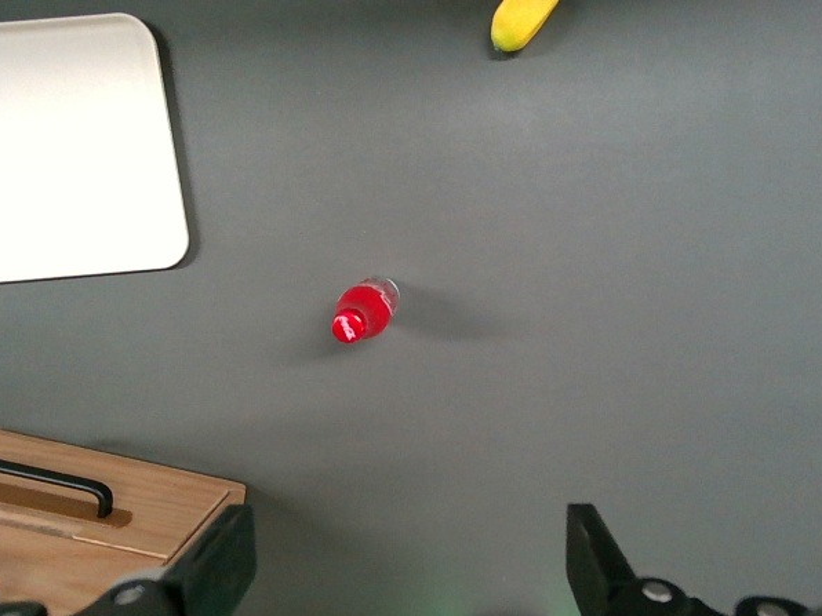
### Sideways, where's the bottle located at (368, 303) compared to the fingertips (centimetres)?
5.6 to the left

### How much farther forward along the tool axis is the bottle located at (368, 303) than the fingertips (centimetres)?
34.9

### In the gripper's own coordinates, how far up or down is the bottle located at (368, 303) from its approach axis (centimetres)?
3.5 up

